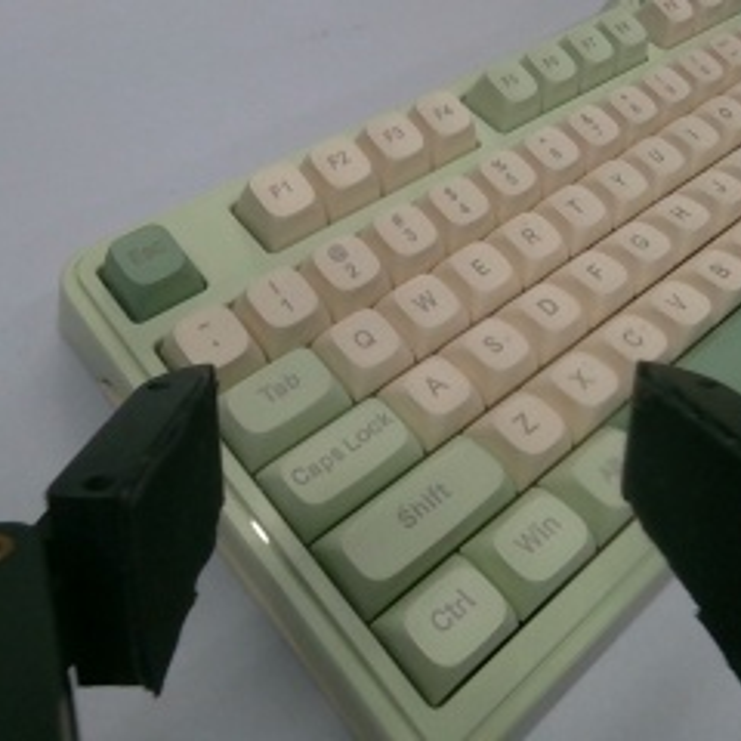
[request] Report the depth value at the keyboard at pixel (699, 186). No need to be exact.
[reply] around 19 cm
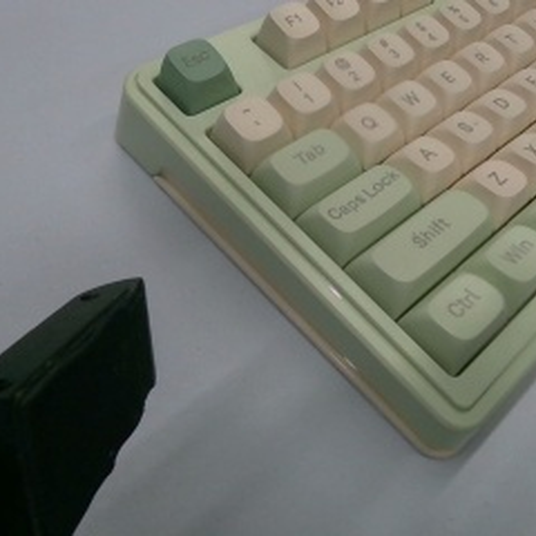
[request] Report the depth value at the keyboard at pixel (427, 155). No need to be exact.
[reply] around 14 cm
